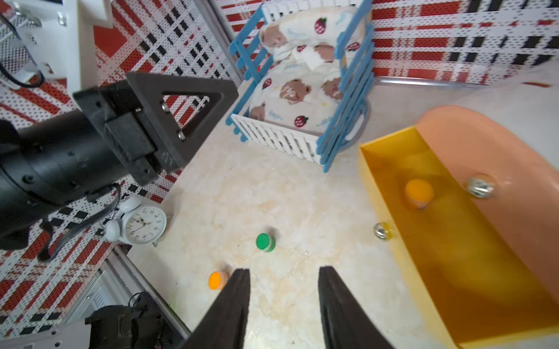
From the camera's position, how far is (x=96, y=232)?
55.5 centimetres

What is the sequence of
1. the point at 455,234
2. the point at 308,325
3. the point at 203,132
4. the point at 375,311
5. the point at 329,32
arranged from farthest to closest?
the point at 329,32
the point at 308,325
the point at 375,311
the point at 455,234
the point at 203,132

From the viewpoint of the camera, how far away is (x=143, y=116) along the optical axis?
0.138 m

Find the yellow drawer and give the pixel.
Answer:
(378, 187)

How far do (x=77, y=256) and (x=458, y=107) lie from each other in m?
0.855

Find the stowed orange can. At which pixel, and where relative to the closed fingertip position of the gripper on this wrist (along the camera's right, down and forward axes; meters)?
(419, 193), offset (0.182, -0.023, 0.165)

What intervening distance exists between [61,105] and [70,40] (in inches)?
19.68

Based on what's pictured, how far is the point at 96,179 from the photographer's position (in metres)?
0.150

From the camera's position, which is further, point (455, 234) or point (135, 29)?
point (135, 29)

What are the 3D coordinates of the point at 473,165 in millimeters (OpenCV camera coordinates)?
(188, -5, 191)

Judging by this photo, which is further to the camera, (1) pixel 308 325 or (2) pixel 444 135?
(1) pixel 308 325

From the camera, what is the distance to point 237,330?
75mm

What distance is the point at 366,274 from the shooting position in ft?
1.175

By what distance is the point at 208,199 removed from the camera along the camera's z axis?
22.44 inches

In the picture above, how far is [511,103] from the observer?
168mm

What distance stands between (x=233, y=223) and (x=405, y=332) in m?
0.390

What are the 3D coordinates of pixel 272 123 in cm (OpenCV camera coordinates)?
(-2.3, -11.7, 50.7)

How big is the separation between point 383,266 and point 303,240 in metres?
0.156

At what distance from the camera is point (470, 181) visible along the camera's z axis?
0.185 m
